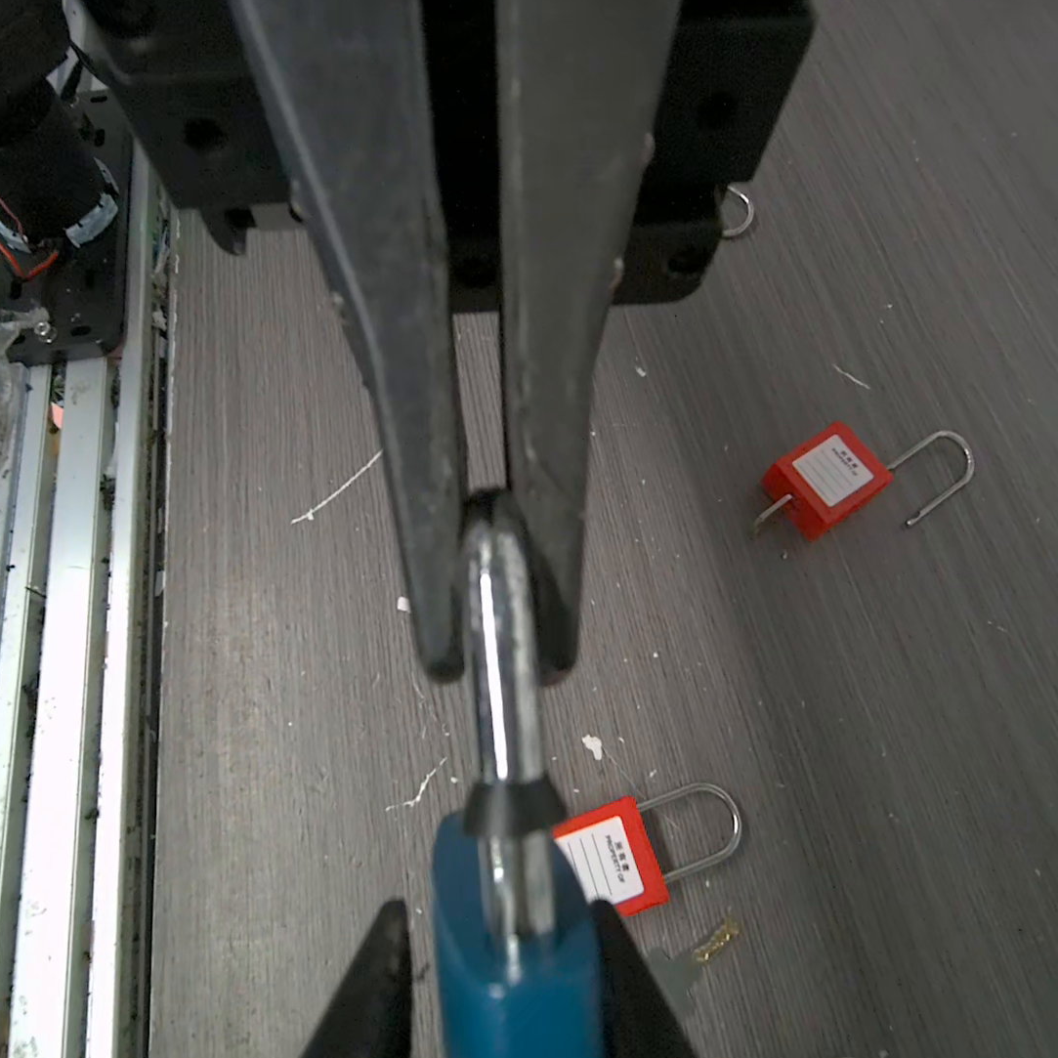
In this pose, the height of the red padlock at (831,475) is 0.023 meters.
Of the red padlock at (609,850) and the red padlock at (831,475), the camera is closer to the red padlock at (609,850).
